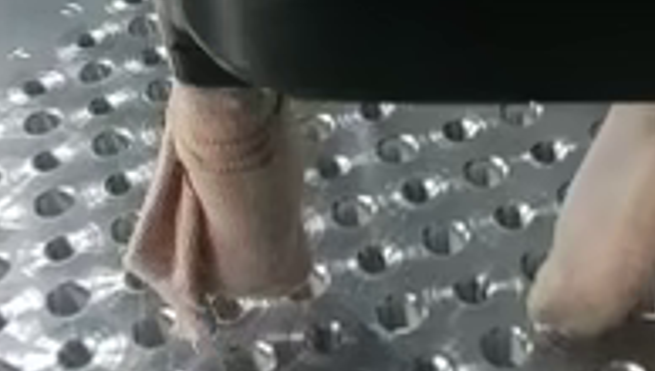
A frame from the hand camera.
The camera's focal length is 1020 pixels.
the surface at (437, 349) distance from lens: 17.8 centimetres.
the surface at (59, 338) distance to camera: 19.2 centimetres.
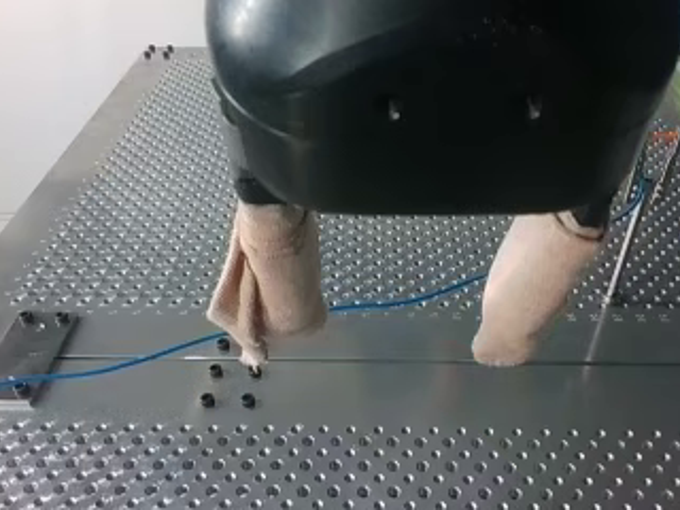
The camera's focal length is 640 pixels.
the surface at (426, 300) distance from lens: 57.6 centimetres.
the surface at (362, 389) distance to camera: 49.4 centimetres.
